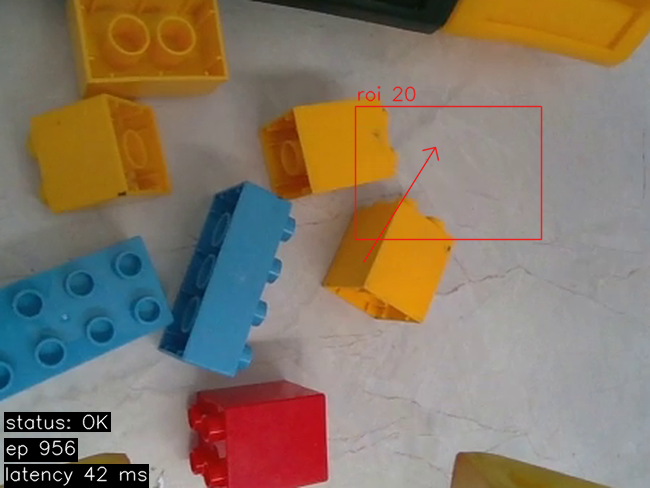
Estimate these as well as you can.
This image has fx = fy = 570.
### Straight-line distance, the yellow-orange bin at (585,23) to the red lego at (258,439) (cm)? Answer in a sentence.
The direct distance between the yellow-orange bin at (585,23) and the red lego at (258,439) works out to 23.7 cm.

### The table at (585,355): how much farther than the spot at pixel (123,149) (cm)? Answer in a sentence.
The difference in camera distance, the table at (585,355) minus the spot at pixel (123,149), is 14.4 cm.

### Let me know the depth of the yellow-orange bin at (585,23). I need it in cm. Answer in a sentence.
The camera sees the yellow-orange bin at (585,23) at a depth of 27.5 cm.

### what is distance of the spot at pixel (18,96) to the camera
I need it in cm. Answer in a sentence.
Seen from the camera, the spot at pixel (18,96) lies at a depth of 18.5 cm.

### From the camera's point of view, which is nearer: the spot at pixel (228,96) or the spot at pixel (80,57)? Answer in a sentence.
Of the spot at pixel (228,96) and the spot at pixel (80,57), the lower depth value goes to the spot at pixel (80,57).

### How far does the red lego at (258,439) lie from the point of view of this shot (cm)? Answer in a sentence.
Seen from the camera, the red lego at (258,439) lies at a depth of 18.8 cm.

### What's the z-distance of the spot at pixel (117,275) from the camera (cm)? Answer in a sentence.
Along the camera's viewing axis, the spot at pixel (117,275) is 17.9 cm out.

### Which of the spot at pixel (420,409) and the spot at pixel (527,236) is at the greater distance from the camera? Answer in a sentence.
Ranking the spot at pixel (420,409) and the spot at pixel (527,236) by depth, the farther comes out as the spot at pixel (527,236).

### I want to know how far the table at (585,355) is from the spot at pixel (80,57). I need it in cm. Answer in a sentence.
The vector from the table at (585,355) to the spot at pixel (80,57) has a length of 29.2 cm.

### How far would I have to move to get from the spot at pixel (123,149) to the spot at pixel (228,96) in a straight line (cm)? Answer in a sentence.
The segment joining the spot at pixel (123,149) and the spot at pixel (228,96) has a length of 5.9 cm.

